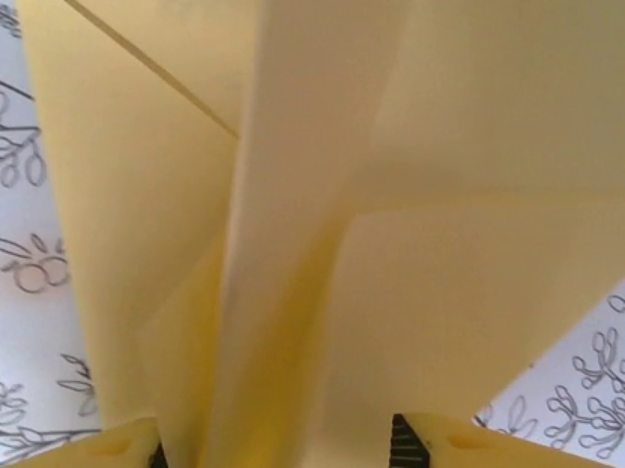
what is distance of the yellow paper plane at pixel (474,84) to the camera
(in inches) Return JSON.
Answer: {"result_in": 4.4}
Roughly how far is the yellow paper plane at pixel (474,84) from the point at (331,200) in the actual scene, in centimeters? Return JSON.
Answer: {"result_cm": 3.5}
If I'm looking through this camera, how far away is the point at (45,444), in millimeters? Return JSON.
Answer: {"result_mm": 102}
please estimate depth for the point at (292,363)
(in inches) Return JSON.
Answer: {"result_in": 4.5}
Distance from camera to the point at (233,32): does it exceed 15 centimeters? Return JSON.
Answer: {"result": false}
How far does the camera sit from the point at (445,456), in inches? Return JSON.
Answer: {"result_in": 3.0}
